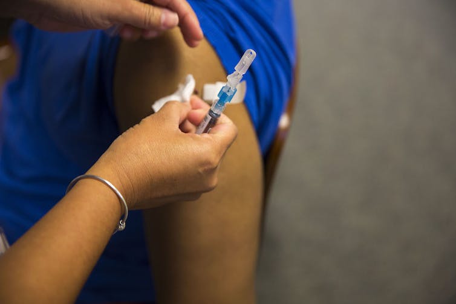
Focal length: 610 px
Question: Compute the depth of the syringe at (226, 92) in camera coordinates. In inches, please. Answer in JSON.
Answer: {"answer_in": 23}

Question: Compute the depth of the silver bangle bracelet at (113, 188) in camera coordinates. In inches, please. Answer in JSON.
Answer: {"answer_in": 20}

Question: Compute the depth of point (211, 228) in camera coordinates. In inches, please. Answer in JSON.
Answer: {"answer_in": 27}

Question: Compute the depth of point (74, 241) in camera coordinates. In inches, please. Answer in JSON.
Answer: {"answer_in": 19}

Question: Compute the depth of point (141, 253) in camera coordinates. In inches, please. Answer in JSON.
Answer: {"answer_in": 31}

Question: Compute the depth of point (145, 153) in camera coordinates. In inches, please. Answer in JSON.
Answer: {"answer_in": 21}

